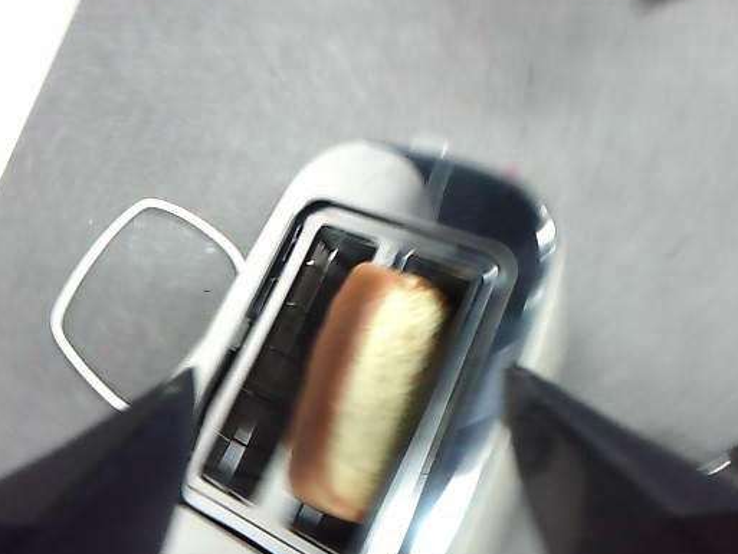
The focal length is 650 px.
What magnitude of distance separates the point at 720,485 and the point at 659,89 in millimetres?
496

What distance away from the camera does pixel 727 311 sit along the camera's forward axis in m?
0.45

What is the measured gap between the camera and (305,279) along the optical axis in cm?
35.3

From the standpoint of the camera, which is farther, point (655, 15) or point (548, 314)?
point (655, 15)

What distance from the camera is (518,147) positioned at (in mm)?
531

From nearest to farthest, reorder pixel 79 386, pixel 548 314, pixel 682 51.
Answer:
pixel 548 314 < pixel 682 51 < pixel 79 386

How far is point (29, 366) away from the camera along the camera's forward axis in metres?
0.59

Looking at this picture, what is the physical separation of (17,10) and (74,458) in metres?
0.73

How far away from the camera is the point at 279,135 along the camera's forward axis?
1.971ft

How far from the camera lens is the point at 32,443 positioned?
0.56 meters

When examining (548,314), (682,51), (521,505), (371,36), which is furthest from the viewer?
(371,36)

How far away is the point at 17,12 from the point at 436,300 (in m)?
0.61

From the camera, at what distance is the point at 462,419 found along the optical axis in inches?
11.44

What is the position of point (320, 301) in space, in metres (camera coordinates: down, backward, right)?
(0.014, -0.368, -0.028)

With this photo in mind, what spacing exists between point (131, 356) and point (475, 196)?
0.37 m

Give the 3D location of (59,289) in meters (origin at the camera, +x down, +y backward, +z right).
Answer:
(0.012, -0.613, -0.292)

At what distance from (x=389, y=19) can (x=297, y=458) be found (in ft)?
1.57

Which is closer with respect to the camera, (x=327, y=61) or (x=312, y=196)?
(x=312, y=196)

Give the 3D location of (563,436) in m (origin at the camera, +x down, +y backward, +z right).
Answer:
(0.024, -0.102, 0.030)

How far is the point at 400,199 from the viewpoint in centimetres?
33.5

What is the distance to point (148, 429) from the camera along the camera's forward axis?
10.2 cm

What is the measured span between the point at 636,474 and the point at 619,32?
0.53 metres

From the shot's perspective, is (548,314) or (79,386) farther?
(79,386)
